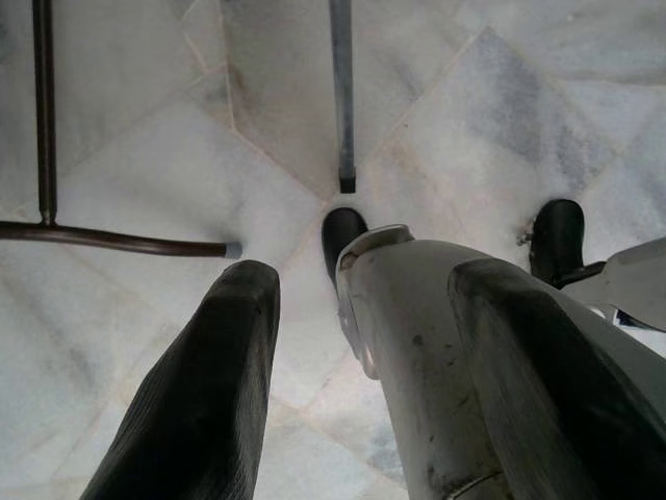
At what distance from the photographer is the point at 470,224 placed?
2.055 ft

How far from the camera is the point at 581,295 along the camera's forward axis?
541 mm

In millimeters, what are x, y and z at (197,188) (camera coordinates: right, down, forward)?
(-203, -92, 615)

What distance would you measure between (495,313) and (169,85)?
634 millimetres

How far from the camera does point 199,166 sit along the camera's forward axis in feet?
2.01

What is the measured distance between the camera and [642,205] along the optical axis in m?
0.62

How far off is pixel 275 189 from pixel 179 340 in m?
0.56

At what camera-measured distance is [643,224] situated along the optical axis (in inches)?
24.76

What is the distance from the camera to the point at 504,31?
0.59 meters

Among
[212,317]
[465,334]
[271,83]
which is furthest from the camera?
[271,83]

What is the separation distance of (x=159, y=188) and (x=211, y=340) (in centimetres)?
61.0

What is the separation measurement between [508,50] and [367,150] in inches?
9.61

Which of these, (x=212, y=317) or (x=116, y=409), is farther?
(x=116, y=409)

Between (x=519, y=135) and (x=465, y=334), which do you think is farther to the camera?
(x=519, y=135)

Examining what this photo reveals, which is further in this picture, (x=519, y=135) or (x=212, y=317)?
(x=519, y=135)

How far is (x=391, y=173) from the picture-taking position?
61.5 centimetres

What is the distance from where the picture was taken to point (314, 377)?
2.134ft

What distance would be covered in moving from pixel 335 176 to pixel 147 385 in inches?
22.35

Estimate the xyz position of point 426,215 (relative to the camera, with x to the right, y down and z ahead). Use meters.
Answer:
(0.132, -0.053, 0.624)

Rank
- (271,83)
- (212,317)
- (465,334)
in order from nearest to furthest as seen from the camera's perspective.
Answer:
(212,317), (465,334), (271,83)

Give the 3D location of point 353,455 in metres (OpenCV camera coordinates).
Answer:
(0.027, 0.324, 0.670)

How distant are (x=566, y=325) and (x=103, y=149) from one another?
26.59 inches

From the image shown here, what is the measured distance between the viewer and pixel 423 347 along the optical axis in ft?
0.46
